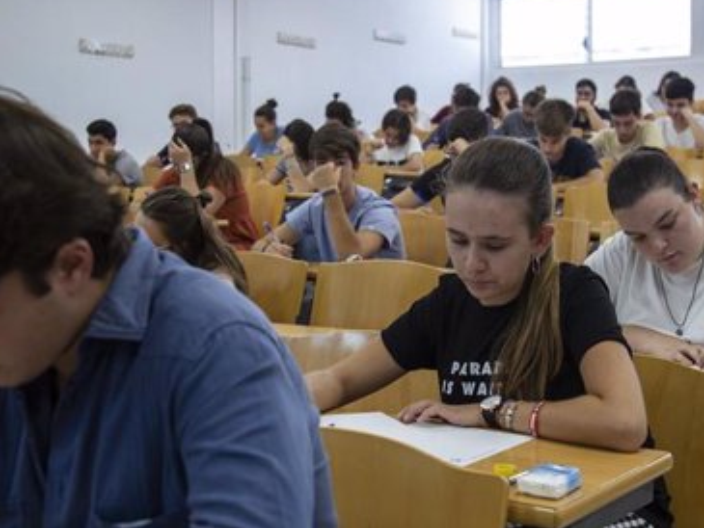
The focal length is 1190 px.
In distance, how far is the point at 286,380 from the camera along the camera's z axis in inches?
41.4

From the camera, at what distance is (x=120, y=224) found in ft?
3.52

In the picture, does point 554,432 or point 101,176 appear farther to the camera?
point 554,432

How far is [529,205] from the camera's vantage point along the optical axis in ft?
6.33

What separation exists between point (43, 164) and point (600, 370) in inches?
43.0

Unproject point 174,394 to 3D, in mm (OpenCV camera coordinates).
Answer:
(-156, 114, 1047)

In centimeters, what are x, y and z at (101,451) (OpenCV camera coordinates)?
(-23, 17, 108)

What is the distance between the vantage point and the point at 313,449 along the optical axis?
1092mm

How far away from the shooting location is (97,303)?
1.06 meters

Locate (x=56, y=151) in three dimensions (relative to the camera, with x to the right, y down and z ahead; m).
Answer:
(-0.24, -0.09, 1.00)

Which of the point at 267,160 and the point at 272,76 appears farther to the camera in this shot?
the point at 272,76

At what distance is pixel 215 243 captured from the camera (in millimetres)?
2969

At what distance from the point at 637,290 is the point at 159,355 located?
66.2 inches

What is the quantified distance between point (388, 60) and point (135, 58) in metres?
4.39

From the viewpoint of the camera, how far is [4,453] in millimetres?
1194

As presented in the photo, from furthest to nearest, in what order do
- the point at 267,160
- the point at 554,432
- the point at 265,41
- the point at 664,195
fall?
1. the point at 265,41
2. the point at 267,160
3. the point at 664,195
4. the point at 554,432

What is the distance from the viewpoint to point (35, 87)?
9798mm

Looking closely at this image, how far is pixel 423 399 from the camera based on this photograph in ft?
7.03

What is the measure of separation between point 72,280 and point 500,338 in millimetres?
1081

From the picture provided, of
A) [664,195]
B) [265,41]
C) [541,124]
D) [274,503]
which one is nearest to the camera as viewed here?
[274,503]

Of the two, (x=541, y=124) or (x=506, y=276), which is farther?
(x=541, y=124)

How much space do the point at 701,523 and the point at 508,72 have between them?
14.8m

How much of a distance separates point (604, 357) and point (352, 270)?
152 centimetres
